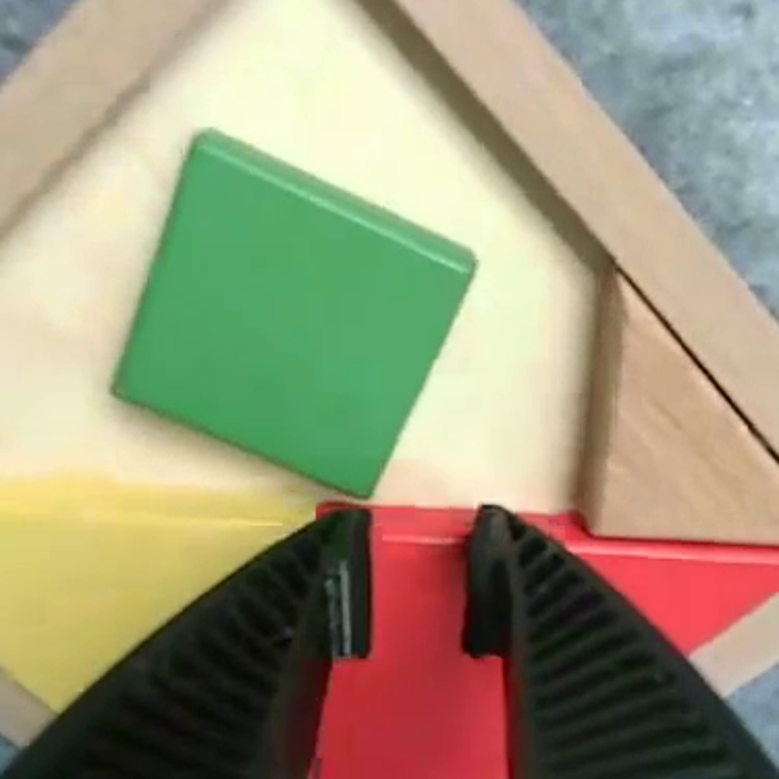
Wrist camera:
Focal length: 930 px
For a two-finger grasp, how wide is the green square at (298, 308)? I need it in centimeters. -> 3.5 cm
